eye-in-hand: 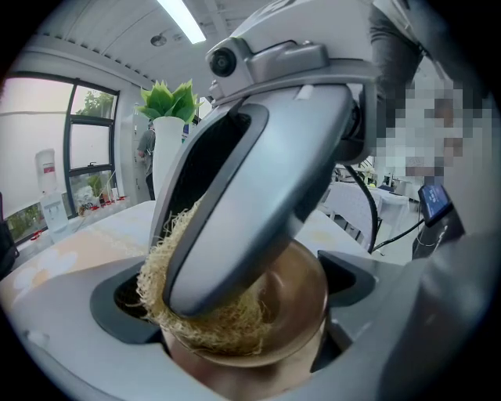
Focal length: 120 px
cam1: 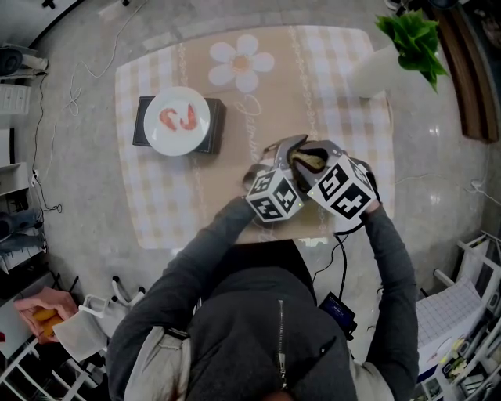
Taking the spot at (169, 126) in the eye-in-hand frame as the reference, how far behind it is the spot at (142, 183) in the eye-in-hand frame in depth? About 1380 millimetres.
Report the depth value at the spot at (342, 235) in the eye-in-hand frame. About 188 millimetres.
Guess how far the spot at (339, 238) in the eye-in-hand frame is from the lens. About 180 millimetres.
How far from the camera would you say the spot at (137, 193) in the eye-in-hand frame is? About 1519 millimetres.
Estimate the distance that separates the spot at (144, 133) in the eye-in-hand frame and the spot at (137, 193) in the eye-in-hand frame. About 1022 millimetres.
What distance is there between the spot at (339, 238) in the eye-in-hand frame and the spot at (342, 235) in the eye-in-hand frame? About 19 millimetres.
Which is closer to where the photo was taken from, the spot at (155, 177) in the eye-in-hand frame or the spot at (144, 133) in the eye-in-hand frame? The spot at (155, 177) in the eye-in-hand frame.
